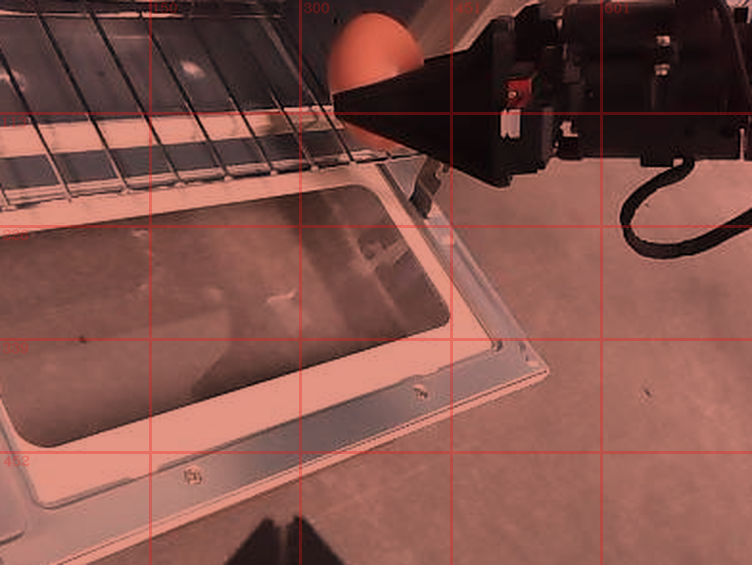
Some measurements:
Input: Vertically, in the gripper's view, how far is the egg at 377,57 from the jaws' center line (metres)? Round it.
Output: 0.05 up
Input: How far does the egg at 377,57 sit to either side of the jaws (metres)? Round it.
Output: 0.04 to the right
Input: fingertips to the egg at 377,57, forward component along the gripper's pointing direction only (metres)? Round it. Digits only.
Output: 0.30
